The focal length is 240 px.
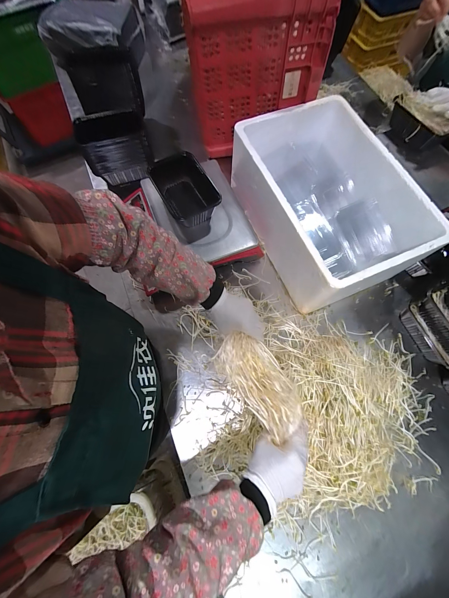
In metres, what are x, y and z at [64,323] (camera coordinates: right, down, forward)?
(-0.173, 0.026, 0.260)

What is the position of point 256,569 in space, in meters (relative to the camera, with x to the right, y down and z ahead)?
(0.061, 0.527, 0.467)

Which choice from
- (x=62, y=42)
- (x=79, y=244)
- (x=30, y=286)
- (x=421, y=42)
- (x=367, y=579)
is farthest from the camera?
(x=62, y=42)

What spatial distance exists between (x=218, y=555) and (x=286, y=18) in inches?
37.83

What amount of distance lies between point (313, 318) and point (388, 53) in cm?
202.1

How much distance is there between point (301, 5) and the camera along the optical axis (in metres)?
0.502

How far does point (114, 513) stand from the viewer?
2.301ft

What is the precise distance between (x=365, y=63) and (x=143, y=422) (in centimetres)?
241.9

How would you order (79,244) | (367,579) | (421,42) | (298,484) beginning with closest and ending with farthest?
1. (79,244)
2. (298,484)
3. (367,579)
4. (421,42)

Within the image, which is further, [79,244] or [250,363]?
[250,363]

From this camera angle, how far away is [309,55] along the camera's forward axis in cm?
59.5

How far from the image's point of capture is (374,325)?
2.099 ft

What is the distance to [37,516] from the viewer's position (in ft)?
0.678

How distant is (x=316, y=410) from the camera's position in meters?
0.518

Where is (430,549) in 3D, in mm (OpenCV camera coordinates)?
(416, 506, 486)

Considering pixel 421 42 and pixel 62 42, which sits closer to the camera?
pixel 421 42

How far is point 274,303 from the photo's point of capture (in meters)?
0.654

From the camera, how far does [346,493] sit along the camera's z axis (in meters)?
0.476

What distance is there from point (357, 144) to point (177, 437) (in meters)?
0.852

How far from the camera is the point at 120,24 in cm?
80.6

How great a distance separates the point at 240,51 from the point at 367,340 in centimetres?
76.8

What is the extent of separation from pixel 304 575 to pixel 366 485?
0.210 meters

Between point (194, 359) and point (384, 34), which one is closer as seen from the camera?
point (194, 359)
